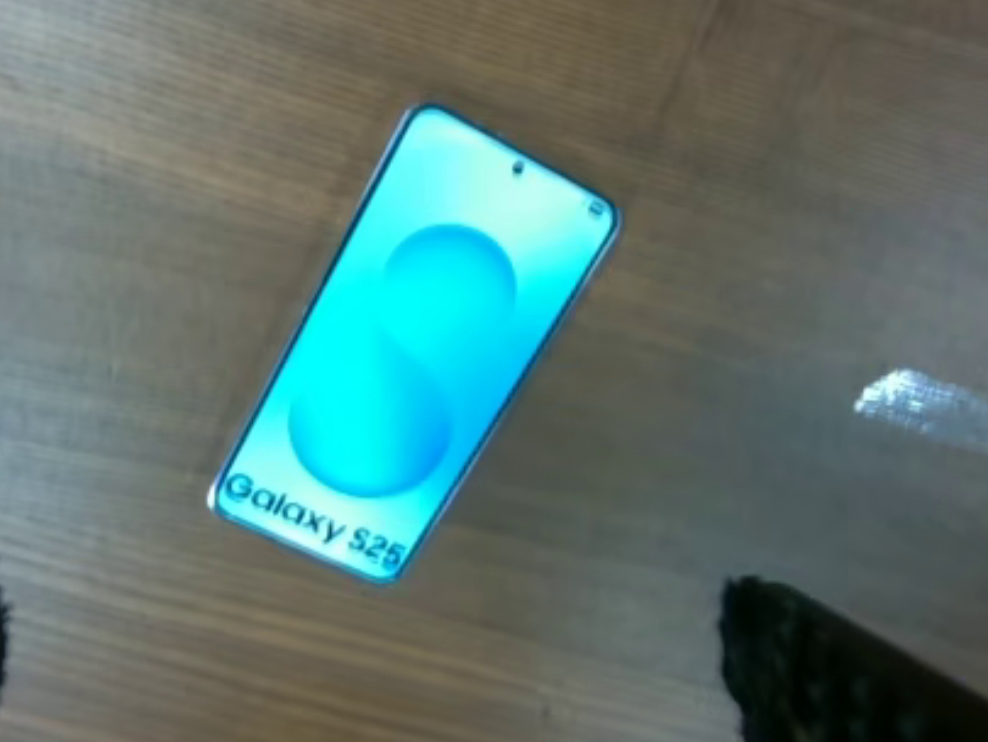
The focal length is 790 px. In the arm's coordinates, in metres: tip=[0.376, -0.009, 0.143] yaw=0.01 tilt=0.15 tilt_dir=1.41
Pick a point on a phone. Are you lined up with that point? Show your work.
Phone: at (413, 342)
Where the gripper would land: (365, 298)
Gap right in the image ≈ 0.015 m
Gap up in the image ≈ -0.014 m
Image right, in the arm's axes = (cos(yaw), sin(yaw)) = (cos(0.01), sin(0.01)) = (1.000, 0.010)
Image up, in the arm's axes = (-sin(yaw), cos(yaw)) = (-0.010, 1.000)
Move = gap right × image right + gap up × image up = 0.015 × (1.000, 0.010) + (-0.014) × (-0.010, 1.000) = (0.015, -0.014) m
Target = tip + move = (0.376, -0.009) + (0.015, -0.014) = (0.391, -0.023) m
Length of the move = √(0.015² + (-0.014)²) = 0.021 m
Lined up (within 0.02 m)? 0.021 ≥ 0.02, so no
